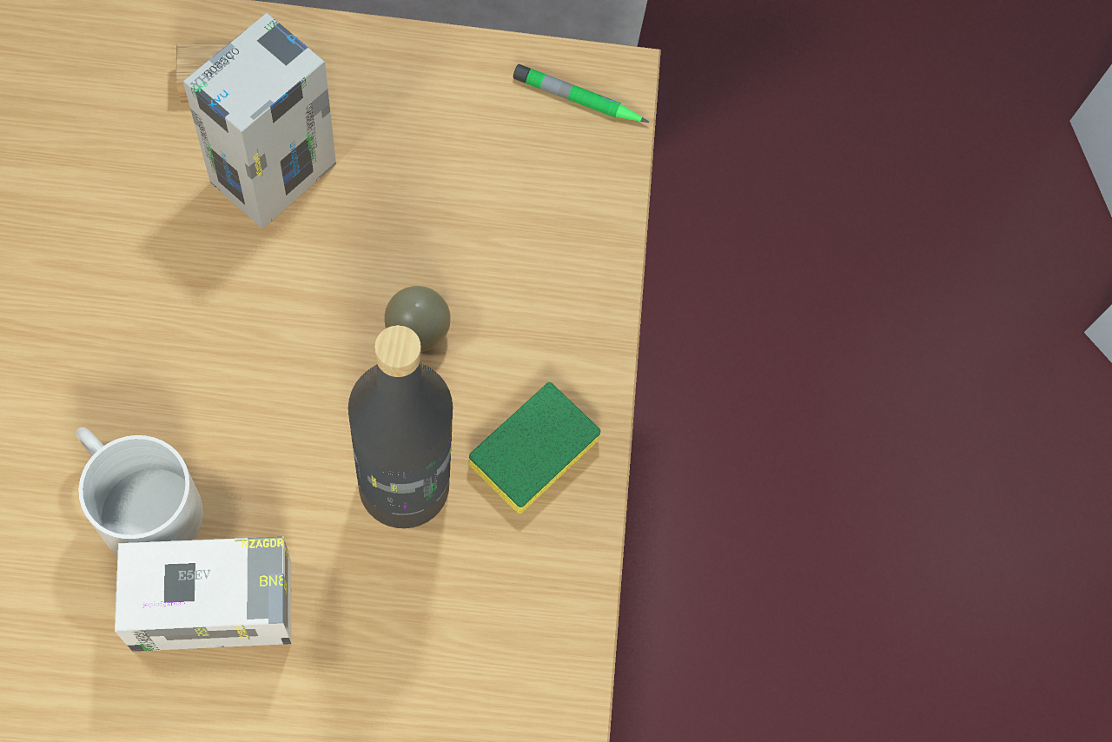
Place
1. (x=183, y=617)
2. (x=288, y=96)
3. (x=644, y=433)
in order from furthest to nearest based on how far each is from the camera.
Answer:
(x=644, y=433)
(x=288, y=96)
(x=183, y=617)

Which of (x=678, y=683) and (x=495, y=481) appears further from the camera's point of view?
(x=678, y=683)

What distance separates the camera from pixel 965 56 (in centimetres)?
241.0

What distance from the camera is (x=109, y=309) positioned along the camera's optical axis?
4.352 feet

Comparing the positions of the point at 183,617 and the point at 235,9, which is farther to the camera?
the point at 235,9

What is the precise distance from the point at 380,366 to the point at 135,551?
0.961 feet

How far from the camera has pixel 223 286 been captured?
1.343m

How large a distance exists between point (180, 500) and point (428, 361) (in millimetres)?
239

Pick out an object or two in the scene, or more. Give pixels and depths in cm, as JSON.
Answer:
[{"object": "sponge", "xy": [533, 447], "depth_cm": 128.4}]

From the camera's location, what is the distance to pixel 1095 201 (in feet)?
7.645

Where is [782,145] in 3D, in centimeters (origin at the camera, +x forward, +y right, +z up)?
(232.4, 34.3, 34.1)

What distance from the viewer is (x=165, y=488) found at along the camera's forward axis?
1.267 meters

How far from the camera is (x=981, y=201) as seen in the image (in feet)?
7.593

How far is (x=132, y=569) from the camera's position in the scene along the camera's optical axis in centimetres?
116.7

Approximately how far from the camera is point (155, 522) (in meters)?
1.256

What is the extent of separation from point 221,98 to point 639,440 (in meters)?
1.034

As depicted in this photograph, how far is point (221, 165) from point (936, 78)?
1.417 m

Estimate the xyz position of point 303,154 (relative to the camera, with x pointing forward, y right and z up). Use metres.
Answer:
(1.328, -0.218, 0.188)
